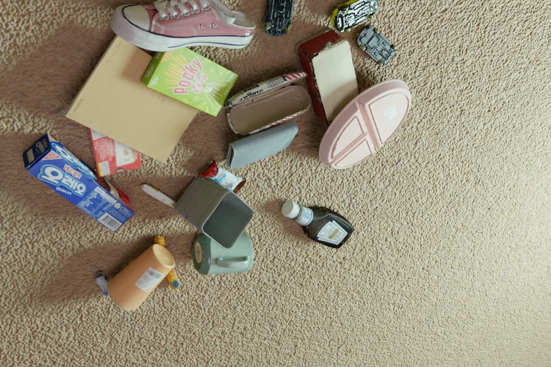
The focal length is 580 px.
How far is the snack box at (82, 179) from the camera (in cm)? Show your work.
Edges: (30, 146), (125, 222)
Real span: about 20.7 cm
Apparent span = sqrt((125 - 30)^2 + (222 - 146)^2) = 122 px
Distance from the camera = focal length * real span / apparent span = 580 * 20.7 / 122 = 98.4 cm
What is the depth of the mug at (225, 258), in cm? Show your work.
Edges: (191, 253), (253, 253)
Real span: about 12.5 cm
Apparent span = 253 - 191 = 62 px
Distance from the camera = focal length * real span / apparent span = 580 * 12.5 / 62 = 116.9 cm
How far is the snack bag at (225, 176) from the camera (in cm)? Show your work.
Edges: (206, 168), (240, 188)
Real span: about 7.7 cm
Apparent span = sqrt((240 - 206)^2 + (188 - 168)^2) = 39 px
Distance from the camera = focal length * real span / apparent span = 580 * 7.7 / 39 = 114.5 cm
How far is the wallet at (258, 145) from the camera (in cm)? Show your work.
Edges: (226, 158), (297, 131)
Real span: about 14.3 cm
Apparent span = sqrt((297 - 226)^2 + (158 - 131)^2) = 76 px
Distance from the camera = focal length * real span / apparent span = 580 * 14.3 / 76 = 109.1 cm
